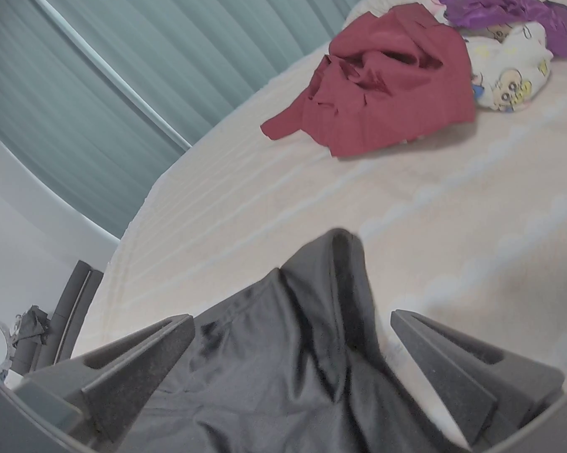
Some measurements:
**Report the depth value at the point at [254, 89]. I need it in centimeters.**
approx. 128.1 centimeters

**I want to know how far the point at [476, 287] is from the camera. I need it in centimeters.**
approx. 10.8 centimeters

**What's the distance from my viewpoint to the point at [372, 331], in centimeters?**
approx. 13.5 centimeters

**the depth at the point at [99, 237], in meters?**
approx. 1.980 meters

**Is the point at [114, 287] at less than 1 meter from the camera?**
yep

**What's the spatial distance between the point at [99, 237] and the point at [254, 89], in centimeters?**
approx. 225.6 centimeters

